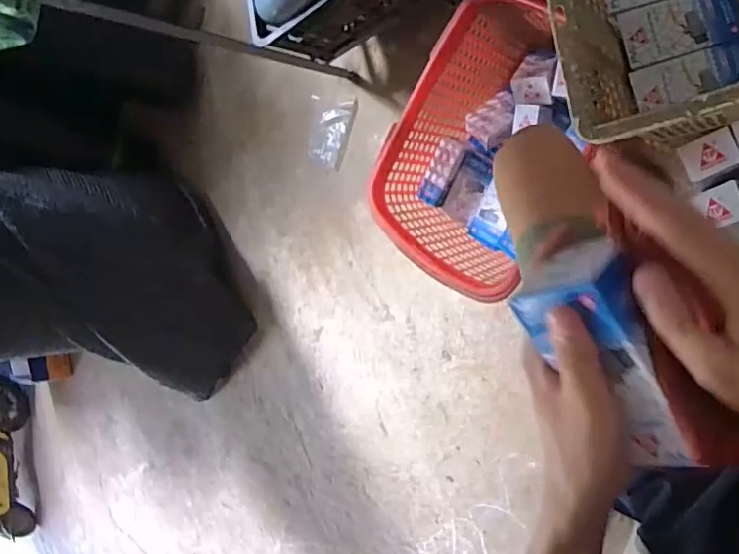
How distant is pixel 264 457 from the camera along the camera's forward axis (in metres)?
1.641

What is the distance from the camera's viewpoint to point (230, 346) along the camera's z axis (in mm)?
1623

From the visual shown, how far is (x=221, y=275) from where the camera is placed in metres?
1.566

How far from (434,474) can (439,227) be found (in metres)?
0.569

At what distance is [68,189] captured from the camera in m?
1.356

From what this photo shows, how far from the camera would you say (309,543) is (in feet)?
5.254

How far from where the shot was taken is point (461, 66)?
0.955 metres

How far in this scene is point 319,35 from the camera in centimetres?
107.6

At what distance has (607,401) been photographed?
0.298 meters

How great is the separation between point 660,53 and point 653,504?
0.439 metres

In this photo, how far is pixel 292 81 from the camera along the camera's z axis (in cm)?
146.2

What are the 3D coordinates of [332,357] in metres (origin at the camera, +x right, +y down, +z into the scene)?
(-0.094, 0.187, 1.423)

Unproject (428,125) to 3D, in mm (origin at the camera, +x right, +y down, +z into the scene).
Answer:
(97, -255, 1006)

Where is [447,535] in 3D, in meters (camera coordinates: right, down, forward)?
(0.134, 0.586, 1.289)
